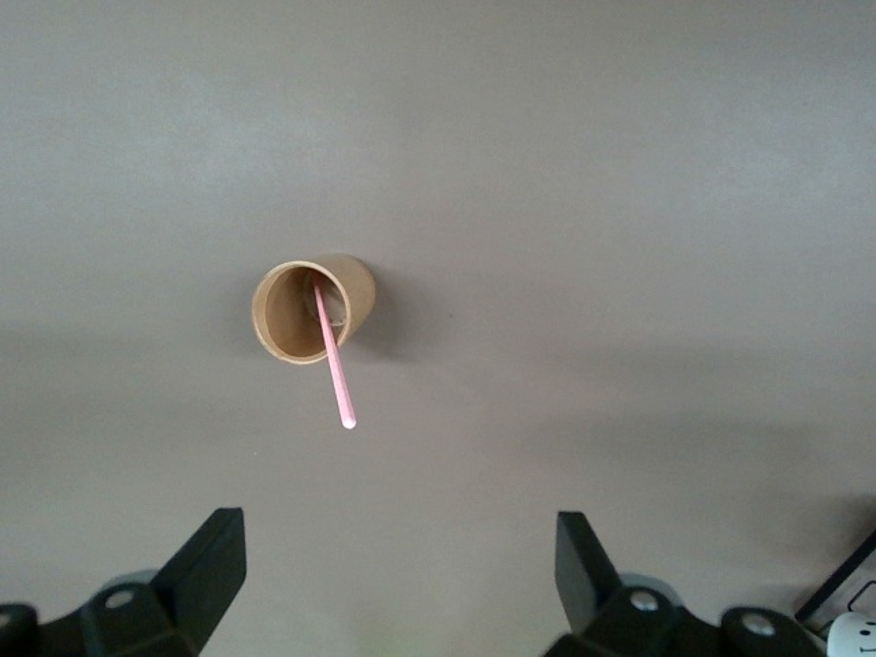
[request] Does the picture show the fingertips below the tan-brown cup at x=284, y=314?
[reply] Yes.
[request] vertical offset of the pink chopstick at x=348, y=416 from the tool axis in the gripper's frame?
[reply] The gripper should go 2.5 cm down.
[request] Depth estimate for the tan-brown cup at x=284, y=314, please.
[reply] Approximately 46.3 cm.
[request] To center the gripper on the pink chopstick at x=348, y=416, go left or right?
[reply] Left, I think.
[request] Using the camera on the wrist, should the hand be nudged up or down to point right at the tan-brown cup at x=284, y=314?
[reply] I'd say up.
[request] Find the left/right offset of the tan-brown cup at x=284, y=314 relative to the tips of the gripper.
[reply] That's 12.4 cm left.
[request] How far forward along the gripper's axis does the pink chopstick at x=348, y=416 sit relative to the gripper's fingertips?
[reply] Estimated 20.7 cm.
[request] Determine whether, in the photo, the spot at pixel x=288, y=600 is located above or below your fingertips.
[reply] The spot at pixel x=288, y=600 appears below the fingertips in the photo.
